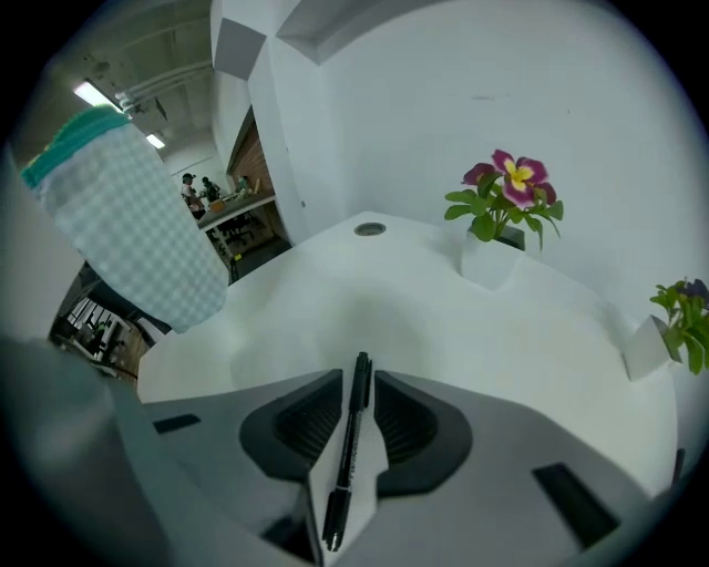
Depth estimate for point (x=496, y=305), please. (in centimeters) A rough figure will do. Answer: 16 centimetres.
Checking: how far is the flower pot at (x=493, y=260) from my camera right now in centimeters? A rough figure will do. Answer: 15 centimetres.
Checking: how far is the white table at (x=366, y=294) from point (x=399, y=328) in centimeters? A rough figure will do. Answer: 6 centimetres.
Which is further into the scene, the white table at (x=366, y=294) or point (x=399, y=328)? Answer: The white table at (x=366, y=294).
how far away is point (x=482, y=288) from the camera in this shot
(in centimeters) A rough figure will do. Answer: 18 centimetres.
